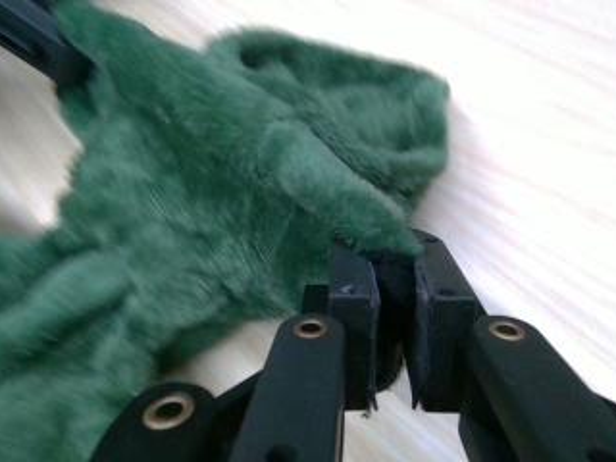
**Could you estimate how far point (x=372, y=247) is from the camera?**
8.9 cm.

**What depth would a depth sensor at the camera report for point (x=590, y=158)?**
18.8 cm.

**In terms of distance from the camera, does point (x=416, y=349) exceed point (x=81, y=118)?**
Nope.

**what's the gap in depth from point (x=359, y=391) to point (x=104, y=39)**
7.2 cm.

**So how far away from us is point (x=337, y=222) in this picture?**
9.1 cm.

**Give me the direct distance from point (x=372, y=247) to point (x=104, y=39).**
12.1 cm.

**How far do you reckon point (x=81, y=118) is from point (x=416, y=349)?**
16.7 cm.

